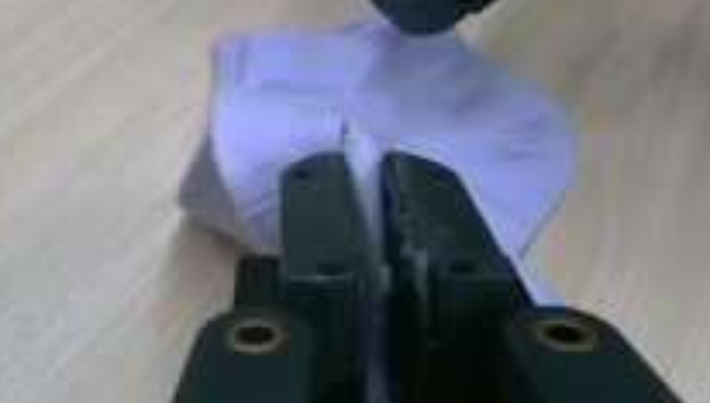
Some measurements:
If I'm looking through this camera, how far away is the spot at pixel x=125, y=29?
20 cm

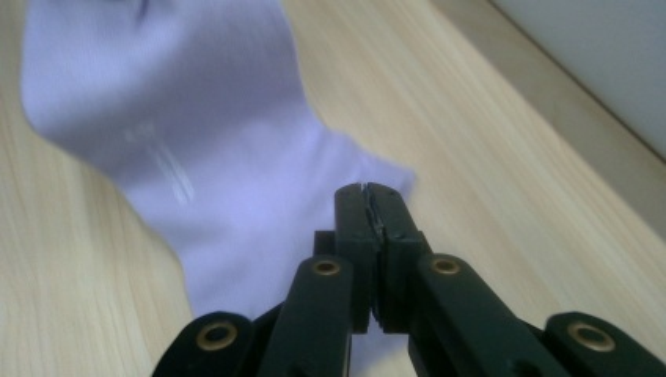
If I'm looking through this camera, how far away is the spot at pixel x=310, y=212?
13 cm

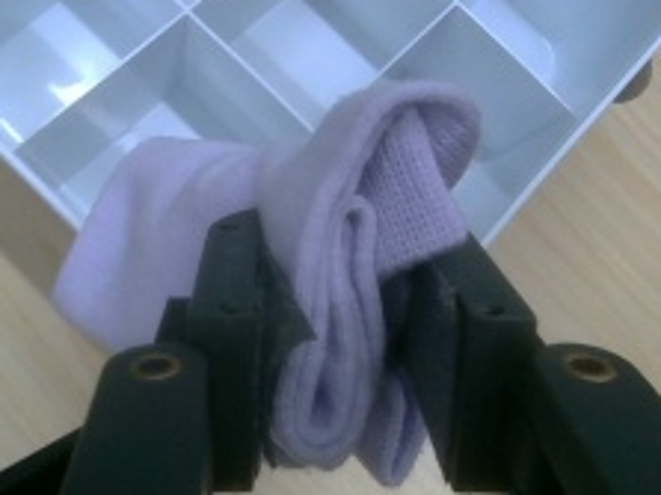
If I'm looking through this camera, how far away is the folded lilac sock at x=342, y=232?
9 cm

